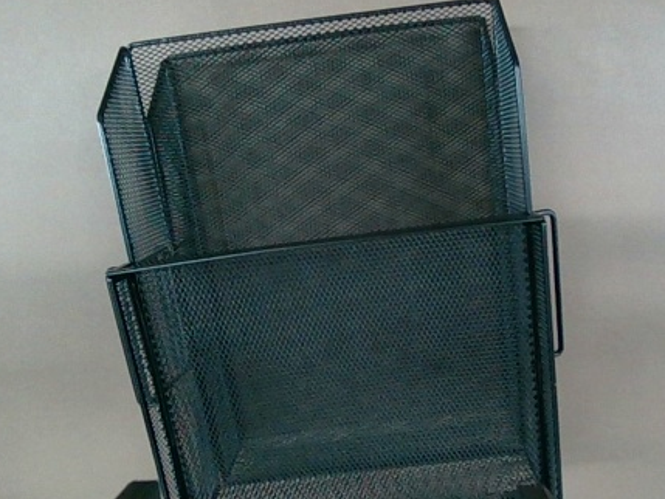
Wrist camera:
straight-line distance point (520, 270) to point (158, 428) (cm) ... 24.9
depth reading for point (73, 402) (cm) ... 53.2
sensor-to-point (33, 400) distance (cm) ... 53.4
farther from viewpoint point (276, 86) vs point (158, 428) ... point (276, 86)
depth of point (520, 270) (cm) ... 38.2
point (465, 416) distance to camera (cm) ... 49.8
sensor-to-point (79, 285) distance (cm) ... 51.3
